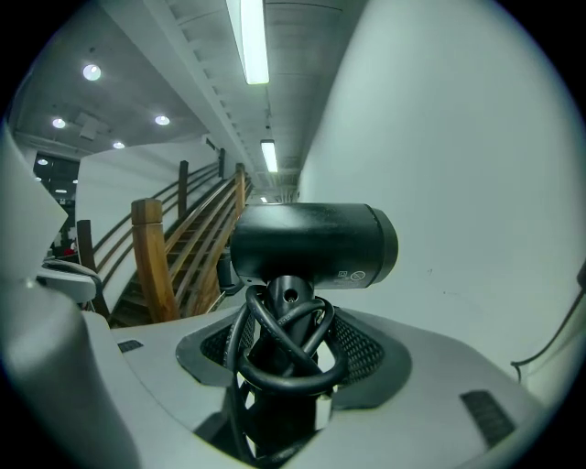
Please give distance of pixel (223,179) from the barrel at (311,245). Use m. Number only.
5.24
Camera distance of the barrel at (311,245)? Use m. Number only.
0.09
Let me know the depth of pixel (384,249). Use m. Number only.
0.09
Which object, pixel (271,129) or pixel (244,162), has more distance to the camera?
pixel (244,162)
